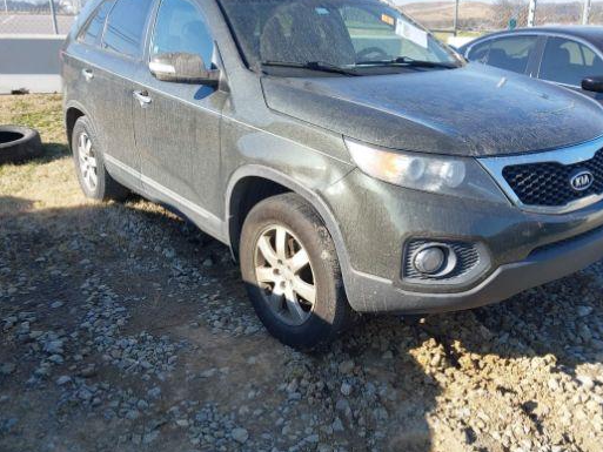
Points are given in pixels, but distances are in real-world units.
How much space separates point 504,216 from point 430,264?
0.37m

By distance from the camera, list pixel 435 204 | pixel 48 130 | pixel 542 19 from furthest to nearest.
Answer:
1. pixel 542 19
2. pixel 48 130
3. pixel 435 204

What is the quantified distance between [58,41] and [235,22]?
8.81 metres

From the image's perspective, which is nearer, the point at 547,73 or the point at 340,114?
the point at 340,114

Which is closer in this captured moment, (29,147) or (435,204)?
(435,204)

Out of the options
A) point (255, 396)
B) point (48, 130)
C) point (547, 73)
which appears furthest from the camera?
point (48, 130)

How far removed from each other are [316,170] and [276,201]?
35cm

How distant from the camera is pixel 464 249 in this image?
2481 millimetres

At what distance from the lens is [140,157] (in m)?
4.16

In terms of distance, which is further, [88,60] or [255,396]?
[88,60]

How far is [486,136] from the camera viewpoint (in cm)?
255

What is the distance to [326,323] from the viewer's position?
285 centimetres

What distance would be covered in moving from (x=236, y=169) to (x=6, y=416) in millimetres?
1590

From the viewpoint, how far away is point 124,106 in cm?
423

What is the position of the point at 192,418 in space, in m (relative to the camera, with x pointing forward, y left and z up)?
(2.75, 0.50, -0.89)

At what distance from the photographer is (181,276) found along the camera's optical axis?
4.08 metres

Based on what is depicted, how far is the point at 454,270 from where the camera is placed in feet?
8.21

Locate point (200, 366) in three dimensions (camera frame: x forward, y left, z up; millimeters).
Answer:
(3102, 525, -735)

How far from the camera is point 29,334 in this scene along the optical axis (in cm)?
341

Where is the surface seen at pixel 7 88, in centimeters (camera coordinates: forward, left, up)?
(1080, 530, 249)

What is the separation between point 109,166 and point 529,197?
3.36 meters

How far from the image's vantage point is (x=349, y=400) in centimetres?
281

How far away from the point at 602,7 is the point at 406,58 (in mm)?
15442
